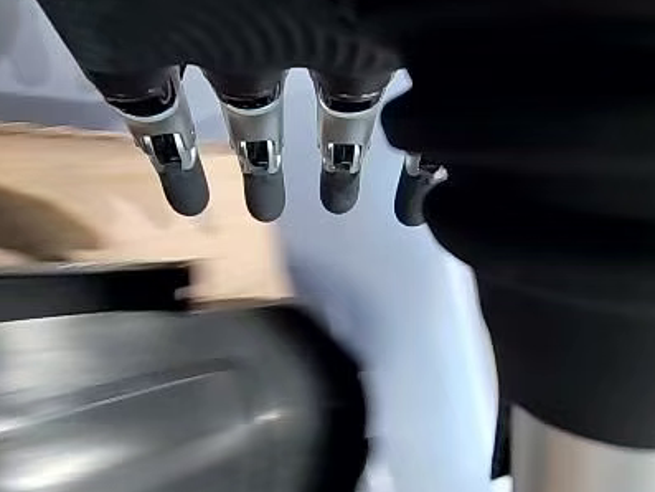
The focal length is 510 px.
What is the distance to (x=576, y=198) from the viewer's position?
5.9 centimetres

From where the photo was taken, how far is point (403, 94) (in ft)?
0.229

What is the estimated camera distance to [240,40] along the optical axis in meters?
0.079

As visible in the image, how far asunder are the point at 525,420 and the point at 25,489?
0.515 ft

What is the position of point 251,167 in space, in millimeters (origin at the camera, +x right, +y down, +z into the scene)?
(-24, -24, 165)

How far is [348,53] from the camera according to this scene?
0.260 ft

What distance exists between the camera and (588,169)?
5.6cm

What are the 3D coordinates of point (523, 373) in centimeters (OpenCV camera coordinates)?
(2.6, 1.7, 7.0)

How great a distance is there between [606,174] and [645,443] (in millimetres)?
33

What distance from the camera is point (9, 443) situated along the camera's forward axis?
0.152 meters

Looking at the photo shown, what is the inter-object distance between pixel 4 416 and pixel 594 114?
0.577ft

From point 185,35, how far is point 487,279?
55 millimetres

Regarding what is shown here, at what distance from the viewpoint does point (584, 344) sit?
0.062 meters

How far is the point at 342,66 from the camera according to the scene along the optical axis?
0.083 meters

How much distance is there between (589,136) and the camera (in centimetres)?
5.4

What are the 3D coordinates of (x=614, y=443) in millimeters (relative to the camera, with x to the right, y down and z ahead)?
(36, 25, 64)

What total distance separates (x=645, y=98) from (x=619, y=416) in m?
0.036

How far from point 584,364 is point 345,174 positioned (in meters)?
0.117
